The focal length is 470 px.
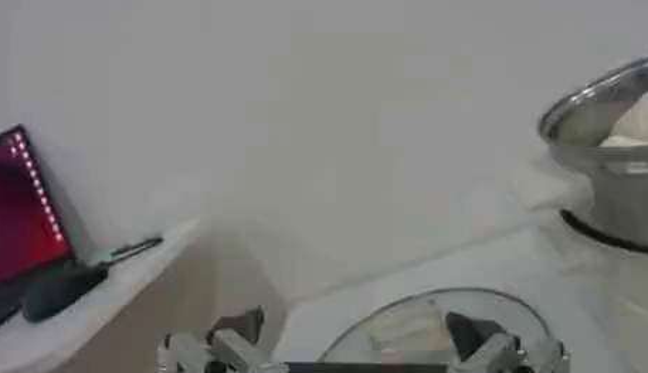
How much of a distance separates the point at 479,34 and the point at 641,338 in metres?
0.447

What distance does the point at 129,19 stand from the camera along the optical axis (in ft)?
2.366

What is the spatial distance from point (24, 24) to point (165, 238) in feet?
1.345

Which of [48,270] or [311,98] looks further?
[48,270]

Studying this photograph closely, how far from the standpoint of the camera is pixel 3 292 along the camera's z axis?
2.430 feet

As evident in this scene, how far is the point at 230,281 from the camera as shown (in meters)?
0.821

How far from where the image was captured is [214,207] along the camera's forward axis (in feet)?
2.577

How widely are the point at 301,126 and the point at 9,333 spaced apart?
46.4cm

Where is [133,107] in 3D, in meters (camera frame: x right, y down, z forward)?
(-0.304, -0.127, 0.757)

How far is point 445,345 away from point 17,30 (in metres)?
0.786

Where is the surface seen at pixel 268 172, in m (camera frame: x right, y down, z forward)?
(-0.088, -0.022, 0.755)

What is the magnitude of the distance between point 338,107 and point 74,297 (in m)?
0.436

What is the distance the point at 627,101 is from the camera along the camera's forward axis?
44.4cm

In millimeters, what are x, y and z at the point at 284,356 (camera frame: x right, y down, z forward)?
(-56, 243, 659)

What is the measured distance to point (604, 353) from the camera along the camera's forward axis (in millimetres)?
418

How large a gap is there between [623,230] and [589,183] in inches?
1.43

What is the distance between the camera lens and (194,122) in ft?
2.461

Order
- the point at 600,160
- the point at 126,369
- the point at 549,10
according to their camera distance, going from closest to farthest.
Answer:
the point at 600,160 → the point at 549,10 → the point at 126,369

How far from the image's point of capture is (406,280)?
2.352 ft

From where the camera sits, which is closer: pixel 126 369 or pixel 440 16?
pixel 440 16

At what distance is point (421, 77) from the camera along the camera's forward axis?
2.221ft

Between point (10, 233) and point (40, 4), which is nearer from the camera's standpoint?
point (40, 4)

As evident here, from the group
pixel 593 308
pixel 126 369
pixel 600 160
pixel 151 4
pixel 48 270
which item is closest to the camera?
pixel 600 160
